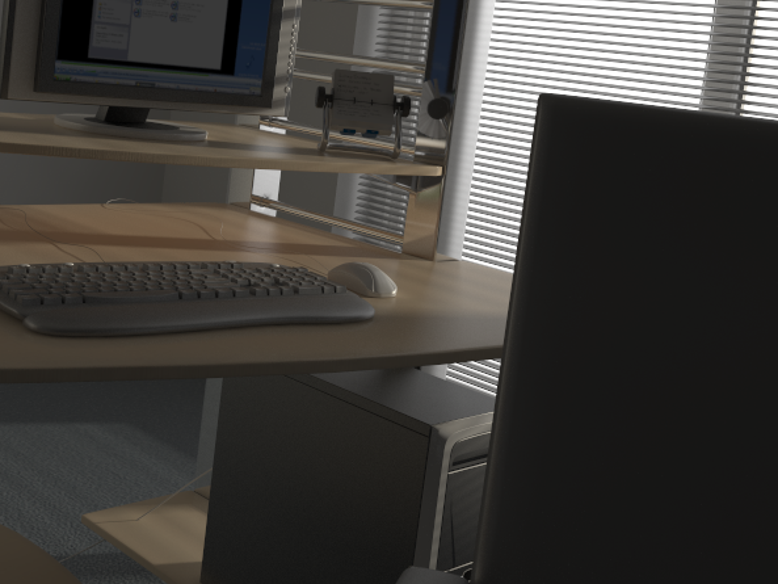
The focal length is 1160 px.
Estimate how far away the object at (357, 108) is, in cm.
190.9
